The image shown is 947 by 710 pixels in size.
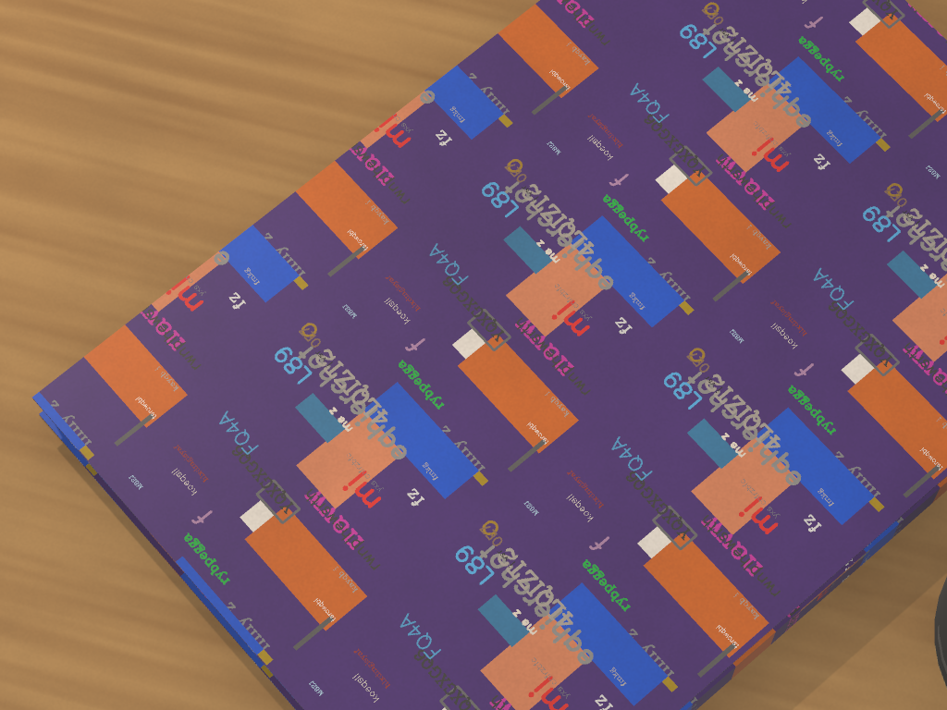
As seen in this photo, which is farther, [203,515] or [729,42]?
[729,42]

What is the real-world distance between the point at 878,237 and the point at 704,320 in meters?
0.050

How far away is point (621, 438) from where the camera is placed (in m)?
0.708

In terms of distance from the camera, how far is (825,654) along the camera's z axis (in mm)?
702

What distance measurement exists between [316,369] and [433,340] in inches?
1.18

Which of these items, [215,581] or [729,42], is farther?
[729,42]

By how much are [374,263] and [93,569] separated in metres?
0.104

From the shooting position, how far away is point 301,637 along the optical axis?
689 millimetres

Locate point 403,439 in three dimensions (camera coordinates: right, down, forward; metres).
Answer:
(-0.017, 0.021, 0.707)

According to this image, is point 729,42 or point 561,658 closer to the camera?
point 561,658

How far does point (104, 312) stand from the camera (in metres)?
0.733

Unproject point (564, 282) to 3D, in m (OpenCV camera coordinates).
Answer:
(0.023, -0.018, 0.722)

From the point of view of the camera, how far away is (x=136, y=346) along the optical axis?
0.715 m

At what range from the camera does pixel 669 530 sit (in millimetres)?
699

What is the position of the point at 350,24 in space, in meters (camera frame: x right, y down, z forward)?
(-0.033, -0.088, 0.763)

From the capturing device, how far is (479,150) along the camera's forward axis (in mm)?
735

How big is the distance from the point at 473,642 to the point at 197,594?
0.071 meters

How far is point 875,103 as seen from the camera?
74.1 centimetres

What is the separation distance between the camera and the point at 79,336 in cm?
73.1

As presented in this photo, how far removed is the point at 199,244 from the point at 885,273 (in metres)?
0.176

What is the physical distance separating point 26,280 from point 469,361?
11.8 centimetres
